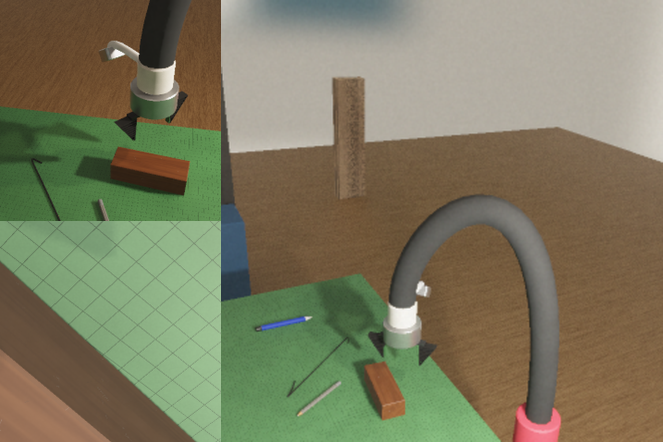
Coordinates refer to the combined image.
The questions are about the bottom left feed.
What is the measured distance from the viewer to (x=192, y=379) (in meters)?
0.216

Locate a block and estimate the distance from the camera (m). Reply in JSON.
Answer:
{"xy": [34, 419], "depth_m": 0.176}

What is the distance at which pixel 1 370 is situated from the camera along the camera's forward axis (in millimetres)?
166

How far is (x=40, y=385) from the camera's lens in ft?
0.556

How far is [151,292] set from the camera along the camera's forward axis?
196 millimetres
